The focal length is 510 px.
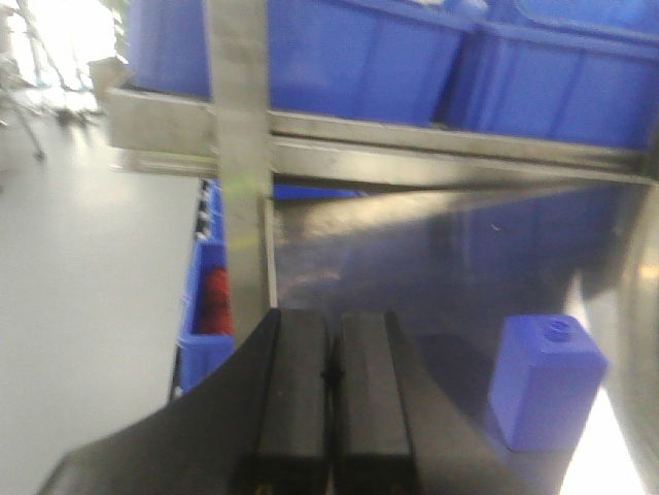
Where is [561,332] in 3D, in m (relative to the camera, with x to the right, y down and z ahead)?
(0.139, 0.061, 0.292)

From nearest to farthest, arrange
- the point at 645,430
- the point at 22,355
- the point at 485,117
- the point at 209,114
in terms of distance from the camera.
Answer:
the point at 645,430 < the point at 209,114 < the point at 485,117 < the point at 22,355

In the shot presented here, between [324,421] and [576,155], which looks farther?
[576,155]

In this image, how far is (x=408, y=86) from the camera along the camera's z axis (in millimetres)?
736

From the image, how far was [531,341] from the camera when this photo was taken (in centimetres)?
28.9

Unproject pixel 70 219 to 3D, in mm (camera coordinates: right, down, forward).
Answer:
(-999, -25, 2080)

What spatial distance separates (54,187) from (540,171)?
7.337 feet

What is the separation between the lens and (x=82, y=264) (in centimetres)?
177.8

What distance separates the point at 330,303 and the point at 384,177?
0.267 m

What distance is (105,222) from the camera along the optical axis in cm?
206.3

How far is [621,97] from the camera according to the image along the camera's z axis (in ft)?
2.426

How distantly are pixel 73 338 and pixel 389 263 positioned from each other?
1.238 metres

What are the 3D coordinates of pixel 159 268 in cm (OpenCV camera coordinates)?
(-54.9, 15.1, 177.7)

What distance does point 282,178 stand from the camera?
643 mm

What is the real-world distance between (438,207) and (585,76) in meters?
0.308

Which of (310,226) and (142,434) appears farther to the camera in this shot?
(310,226)

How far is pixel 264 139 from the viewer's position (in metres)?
0.596

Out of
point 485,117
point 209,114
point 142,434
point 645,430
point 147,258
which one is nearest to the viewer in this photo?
point 142,434

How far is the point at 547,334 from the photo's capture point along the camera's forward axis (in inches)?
11.50

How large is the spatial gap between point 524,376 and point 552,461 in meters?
0.059

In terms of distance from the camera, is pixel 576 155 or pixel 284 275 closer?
pixel 284 275

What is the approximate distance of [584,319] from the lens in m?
0.428

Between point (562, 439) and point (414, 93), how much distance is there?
54.3 centimetres
